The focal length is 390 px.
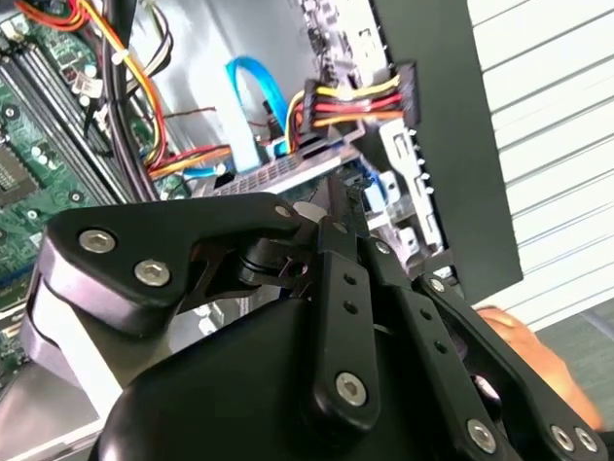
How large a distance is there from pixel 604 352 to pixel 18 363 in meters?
2.061

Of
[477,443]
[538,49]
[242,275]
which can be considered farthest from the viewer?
[538,49]

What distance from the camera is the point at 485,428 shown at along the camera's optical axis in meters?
0.068

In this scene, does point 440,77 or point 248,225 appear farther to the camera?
point 440,77

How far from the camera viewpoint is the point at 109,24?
198mm

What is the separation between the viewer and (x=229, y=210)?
0.102 meters

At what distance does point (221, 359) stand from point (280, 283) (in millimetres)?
46

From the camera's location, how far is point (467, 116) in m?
0.171

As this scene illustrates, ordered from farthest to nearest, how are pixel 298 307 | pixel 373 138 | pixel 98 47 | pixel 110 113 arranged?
1. pixel 98 47
2. pixel 110 113
3. pixel 373 138
4. pixel 298 307

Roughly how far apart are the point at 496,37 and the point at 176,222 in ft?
1.133

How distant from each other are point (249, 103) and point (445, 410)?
0.296 meters

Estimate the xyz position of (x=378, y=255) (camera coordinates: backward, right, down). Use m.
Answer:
(-0.125, 0.023, 0.008)

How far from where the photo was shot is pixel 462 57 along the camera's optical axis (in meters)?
0.160

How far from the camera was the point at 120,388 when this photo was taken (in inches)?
2.42

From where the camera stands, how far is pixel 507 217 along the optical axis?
197 millimetres

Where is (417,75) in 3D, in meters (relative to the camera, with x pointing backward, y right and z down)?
(-0.161, 0.047, -0.065)

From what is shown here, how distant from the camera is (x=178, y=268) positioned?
0.250ft

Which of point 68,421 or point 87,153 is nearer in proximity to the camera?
point 68,421

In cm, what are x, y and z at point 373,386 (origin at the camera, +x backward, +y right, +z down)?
(-6.6, 1.1, 2.7)

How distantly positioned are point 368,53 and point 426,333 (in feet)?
0.395

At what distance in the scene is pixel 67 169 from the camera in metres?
0.307

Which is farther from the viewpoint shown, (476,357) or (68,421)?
(68,421)

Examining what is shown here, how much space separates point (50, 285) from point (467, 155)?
170mm
